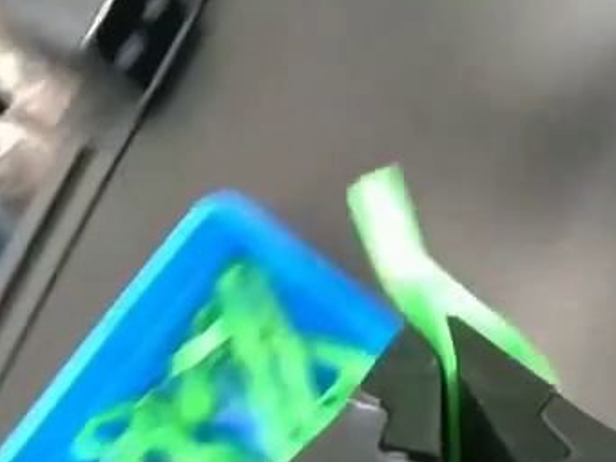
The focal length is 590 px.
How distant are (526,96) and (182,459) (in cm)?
17.8

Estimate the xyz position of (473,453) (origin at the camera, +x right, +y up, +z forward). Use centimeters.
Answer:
(2.2, -2.9, 7.4)

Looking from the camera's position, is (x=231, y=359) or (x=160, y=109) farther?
(x=160, y=109)

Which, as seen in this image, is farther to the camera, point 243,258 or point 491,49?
point 491,49

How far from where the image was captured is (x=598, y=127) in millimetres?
216

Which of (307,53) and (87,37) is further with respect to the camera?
(307,53)

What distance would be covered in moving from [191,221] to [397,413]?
10.3 centimetres

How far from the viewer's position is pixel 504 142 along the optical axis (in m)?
0.22

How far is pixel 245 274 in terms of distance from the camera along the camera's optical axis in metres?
0.19

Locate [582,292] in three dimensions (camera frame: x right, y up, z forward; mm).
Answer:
(103, -23, 210)

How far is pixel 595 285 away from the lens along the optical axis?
0.21m

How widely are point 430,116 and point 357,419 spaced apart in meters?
0.17

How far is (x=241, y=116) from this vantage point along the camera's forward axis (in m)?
0.22

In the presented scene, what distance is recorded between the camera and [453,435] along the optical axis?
8.2 cm

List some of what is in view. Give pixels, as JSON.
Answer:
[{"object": "green band", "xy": [419, 290]}]

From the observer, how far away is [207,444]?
0.651ft

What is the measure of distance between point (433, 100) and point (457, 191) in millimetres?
35

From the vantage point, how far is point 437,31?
0.22 m
